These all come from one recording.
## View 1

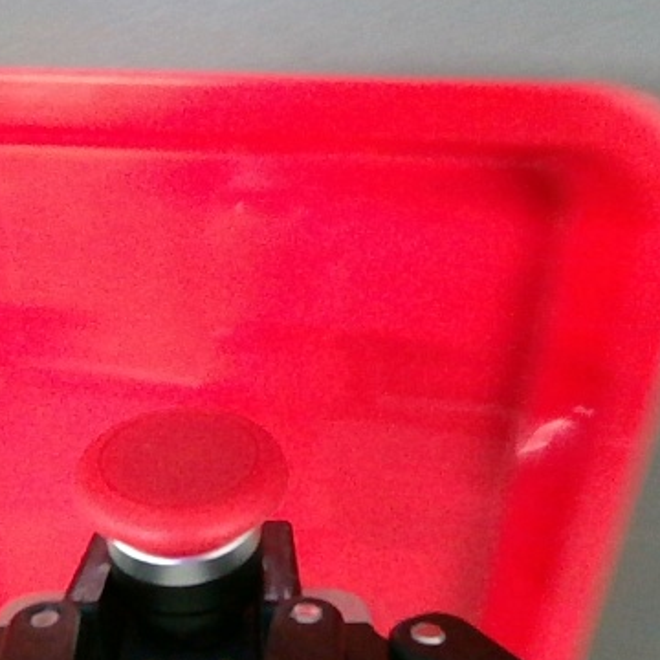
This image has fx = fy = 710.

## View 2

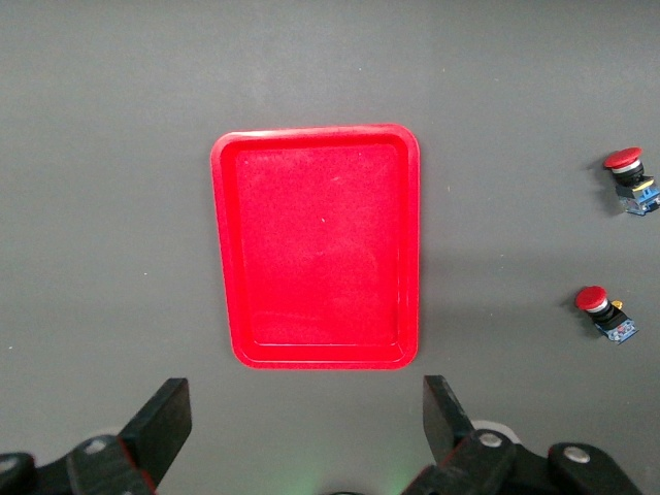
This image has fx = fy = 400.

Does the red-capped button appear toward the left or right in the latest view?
right
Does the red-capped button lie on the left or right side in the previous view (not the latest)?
left
